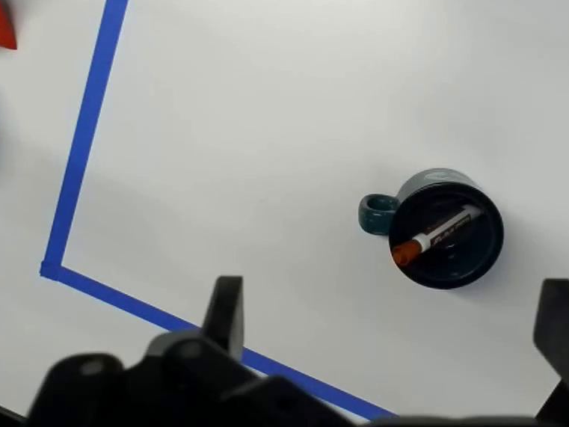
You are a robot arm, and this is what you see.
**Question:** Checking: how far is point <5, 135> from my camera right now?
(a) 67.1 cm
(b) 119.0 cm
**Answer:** (a)

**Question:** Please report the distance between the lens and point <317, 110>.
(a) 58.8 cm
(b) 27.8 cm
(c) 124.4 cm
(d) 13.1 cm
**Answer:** (a)

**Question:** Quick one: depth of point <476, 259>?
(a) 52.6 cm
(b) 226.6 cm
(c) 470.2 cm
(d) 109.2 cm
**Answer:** (a)

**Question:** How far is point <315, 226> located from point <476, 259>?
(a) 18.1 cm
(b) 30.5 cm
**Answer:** (a)

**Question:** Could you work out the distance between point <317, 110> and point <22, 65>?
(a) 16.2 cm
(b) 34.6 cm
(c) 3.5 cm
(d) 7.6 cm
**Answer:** (b)

